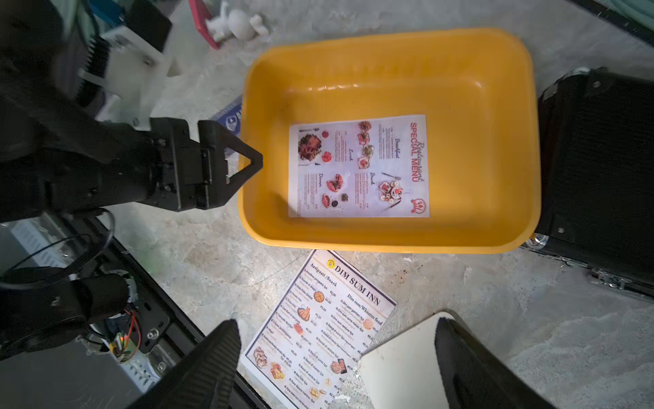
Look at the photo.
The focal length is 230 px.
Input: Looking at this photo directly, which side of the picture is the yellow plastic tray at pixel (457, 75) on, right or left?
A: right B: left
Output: A
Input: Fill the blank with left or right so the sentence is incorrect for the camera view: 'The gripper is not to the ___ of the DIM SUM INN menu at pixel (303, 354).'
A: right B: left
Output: A
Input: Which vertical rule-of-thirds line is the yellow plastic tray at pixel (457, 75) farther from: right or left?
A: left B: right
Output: A
